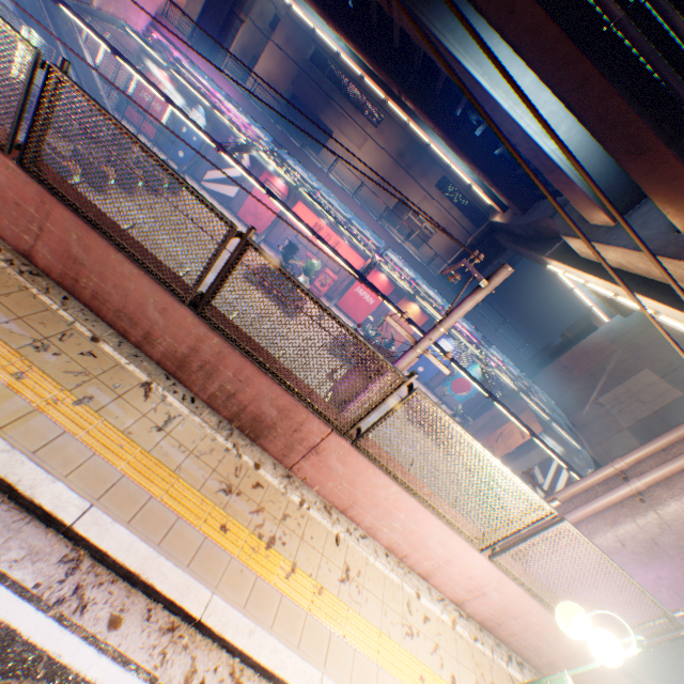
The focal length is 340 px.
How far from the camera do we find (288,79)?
134ft

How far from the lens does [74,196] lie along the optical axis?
4246 millimetres

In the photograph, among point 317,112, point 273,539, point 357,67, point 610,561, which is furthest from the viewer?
point 317,112

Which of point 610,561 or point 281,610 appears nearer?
point 281,610

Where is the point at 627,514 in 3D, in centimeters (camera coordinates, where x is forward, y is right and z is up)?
(622, 520, -314)

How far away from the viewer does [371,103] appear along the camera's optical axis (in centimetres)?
4006

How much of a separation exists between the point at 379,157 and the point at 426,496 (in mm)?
44770

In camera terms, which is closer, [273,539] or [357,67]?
[273,539]

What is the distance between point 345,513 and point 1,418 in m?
4.03

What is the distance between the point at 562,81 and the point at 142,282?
10.2 meters

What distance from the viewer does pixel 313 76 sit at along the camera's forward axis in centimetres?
4019

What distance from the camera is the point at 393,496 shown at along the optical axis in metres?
4.64

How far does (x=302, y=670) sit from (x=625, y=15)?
11652mm

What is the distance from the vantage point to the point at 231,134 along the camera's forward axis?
2489cm

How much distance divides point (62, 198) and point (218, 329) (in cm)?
228

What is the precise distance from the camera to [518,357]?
26938mm

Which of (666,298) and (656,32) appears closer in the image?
(656,32)

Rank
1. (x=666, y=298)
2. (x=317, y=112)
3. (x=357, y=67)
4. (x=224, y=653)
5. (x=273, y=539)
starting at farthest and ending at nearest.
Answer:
(x=317, y=112), (x=357, y=67), (x=666, y=298), (x=273, y=539), (x=224, y=653)

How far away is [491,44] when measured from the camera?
1130 cm

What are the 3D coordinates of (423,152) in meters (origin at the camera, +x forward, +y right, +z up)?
(40.91, 9.78, 22.69)

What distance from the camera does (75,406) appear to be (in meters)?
3.55

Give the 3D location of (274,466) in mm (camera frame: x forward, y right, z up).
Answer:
(4711, -935, -1715)

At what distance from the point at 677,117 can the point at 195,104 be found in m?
27.6
